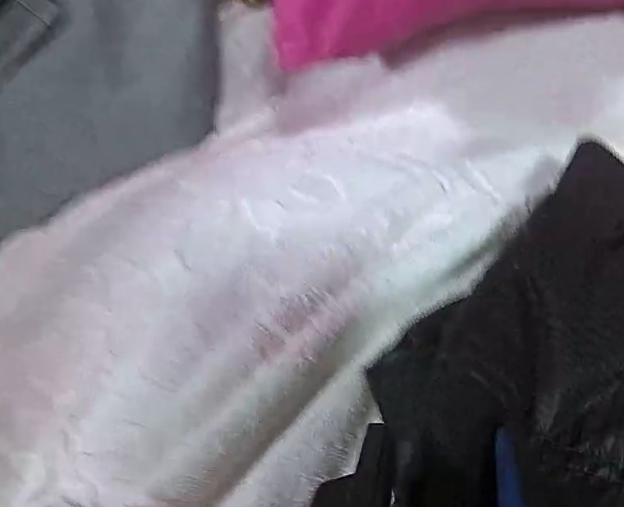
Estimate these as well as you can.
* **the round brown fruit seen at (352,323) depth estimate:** not found
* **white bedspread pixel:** (153,361)
